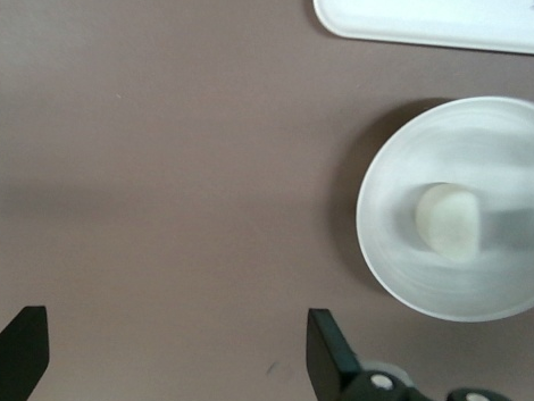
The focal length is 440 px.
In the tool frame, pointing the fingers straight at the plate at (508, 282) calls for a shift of 12 inches right and 3 inches down.
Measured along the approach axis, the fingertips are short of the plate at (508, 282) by 10 inches.
